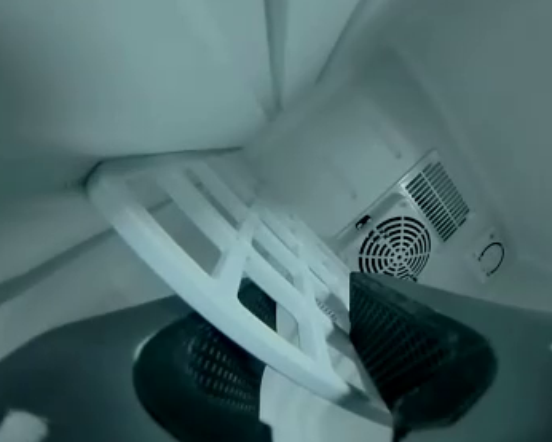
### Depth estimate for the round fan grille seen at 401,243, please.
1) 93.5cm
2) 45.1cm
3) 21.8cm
3)

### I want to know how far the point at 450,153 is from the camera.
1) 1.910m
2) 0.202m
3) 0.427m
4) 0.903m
2)

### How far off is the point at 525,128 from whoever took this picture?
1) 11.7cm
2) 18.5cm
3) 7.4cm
1)

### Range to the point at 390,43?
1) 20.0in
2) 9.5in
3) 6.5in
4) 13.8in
3)

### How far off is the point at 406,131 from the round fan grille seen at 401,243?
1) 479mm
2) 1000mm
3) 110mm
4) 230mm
3)

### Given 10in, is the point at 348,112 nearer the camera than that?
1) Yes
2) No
1)

